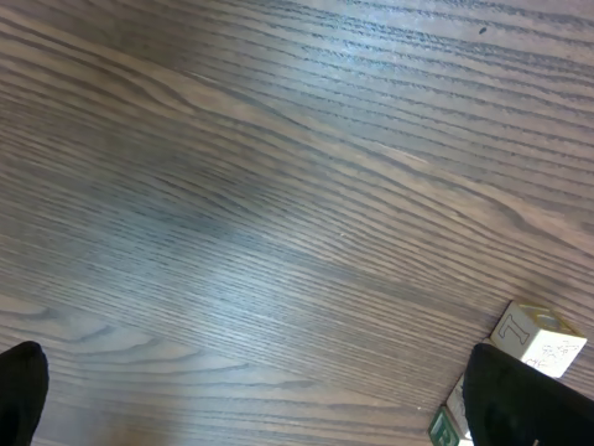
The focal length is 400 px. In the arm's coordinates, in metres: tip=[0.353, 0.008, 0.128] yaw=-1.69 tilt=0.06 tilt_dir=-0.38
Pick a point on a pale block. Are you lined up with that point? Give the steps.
Pale block: pixel (535, 336)
Spot straight below the gripper: (244, 189)
Gap right in the image ≈ 0.167 m
Gap up in the image ≈ -0.078 m
Image right, in the arm's axes = (cos(yaw), sin(yaw)) = (cos(-1.69), sin(-1.69)) = (-0.119, -0.993)
Image up, in the arm's axes = (-sin(yaw), cos(yaw)) = (0.993, -0.119)
Move = gap right × image right + gap up × image up = 0.167 × (-0.119, -0.993) + (-0.078) × (0.993, -0.119) = (-0.097, -0.157) m
Goal = tip + move = (0.353, 0.008) + (-0.097, -0.157) = (0.256, -0.149) m
Length of the move = √((-0.097)² + (-0.157)²) = 0.185 m
Lined up (within 0.02 m)? 0.185 ≥ 0.02, so no
